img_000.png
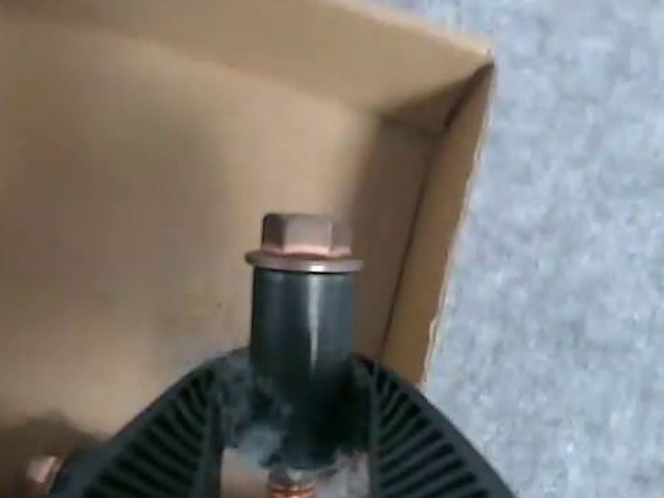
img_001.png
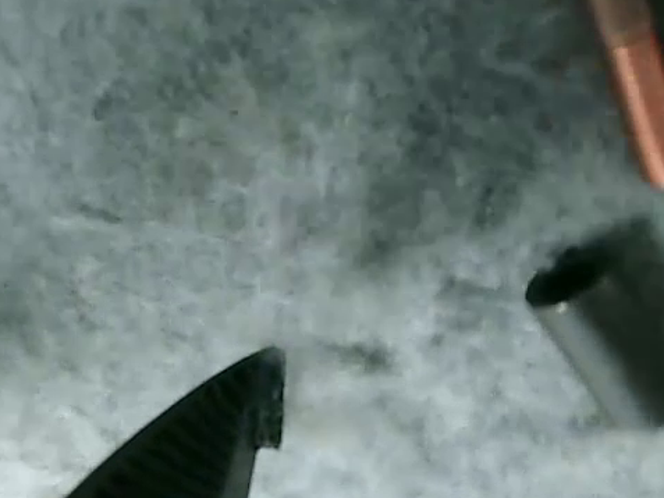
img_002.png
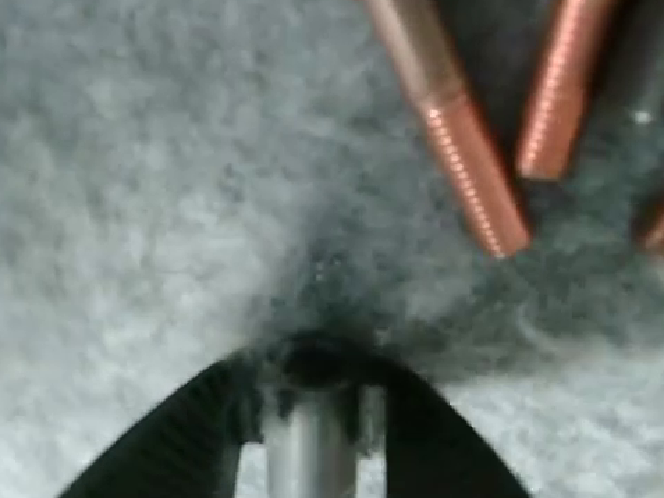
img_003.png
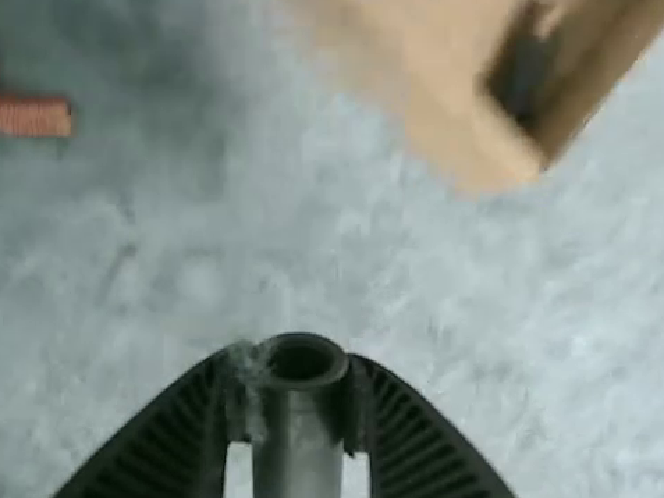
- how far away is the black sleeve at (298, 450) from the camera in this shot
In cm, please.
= 11.7
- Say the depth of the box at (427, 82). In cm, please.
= 21.7
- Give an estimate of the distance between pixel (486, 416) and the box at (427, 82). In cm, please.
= 14.4
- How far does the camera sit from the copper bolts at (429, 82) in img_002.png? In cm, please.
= 9.2
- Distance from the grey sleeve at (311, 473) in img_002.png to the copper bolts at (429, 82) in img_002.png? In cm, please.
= 7.1
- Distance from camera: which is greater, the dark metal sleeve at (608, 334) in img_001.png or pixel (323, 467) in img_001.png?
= pixel (323, 467) in img_001.png
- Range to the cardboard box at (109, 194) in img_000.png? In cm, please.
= 20.6
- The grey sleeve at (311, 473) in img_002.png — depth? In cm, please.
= 11.3
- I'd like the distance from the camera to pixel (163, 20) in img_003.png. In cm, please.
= 24.0
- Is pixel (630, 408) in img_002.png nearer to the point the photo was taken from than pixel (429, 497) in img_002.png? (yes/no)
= No
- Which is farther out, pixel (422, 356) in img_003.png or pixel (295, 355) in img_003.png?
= pixel (422, 356) in img_003.png
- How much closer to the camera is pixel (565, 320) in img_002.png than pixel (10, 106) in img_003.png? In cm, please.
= 10.4
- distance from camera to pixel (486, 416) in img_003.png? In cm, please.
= 27.1
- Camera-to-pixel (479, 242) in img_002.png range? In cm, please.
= 10.5
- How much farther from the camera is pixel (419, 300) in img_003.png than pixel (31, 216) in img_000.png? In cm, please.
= 6.3
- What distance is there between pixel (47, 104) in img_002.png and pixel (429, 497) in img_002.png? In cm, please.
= 8.8
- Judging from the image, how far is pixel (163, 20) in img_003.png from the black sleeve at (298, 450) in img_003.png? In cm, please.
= 18.4
